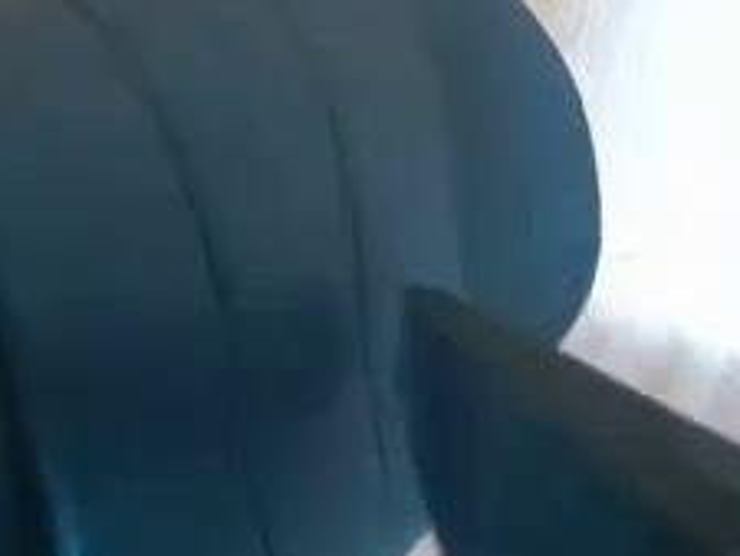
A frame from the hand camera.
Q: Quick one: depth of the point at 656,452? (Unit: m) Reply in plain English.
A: The camera sees the point at 656,452 at a depth of 0.076 m.
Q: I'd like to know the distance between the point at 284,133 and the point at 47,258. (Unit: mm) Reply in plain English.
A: The segment joining the point at 284,133 and the point at 47,258 has a length of 36 mm.
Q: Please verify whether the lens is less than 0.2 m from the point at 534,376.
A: yes
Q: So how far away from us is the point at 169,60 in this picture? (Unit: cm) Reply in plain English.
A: The estimated depth of the point at 169,60 from the camera is 11.1 cm.
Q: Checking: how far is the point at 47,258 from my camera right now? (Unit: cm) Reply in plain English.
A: In camera coordinates, the point at 47,258 has a depth of 9.4 cm.
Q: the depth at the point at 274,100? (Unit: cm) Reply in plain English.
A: From the viewpoint of this photo, the point at 274,100 is 12.1 cm away.
